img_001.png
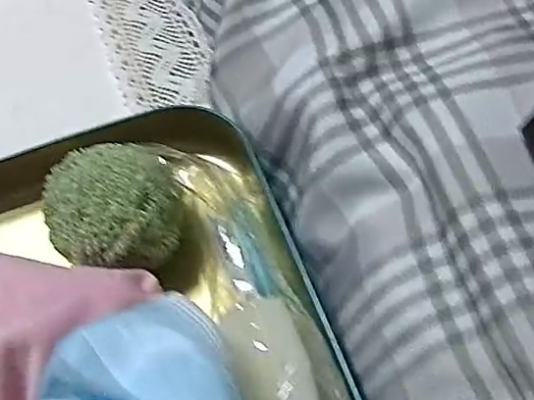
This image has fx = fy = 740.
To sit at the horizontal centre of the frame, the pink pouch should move right.
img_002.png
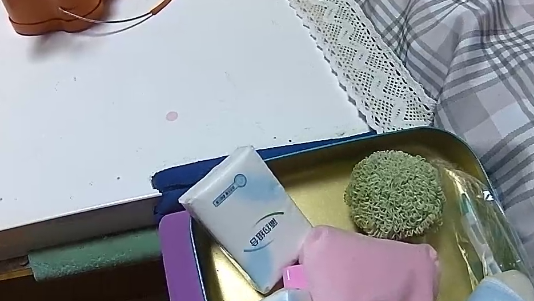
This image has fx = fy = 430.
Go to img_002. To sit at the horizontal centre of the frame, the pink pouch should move left.
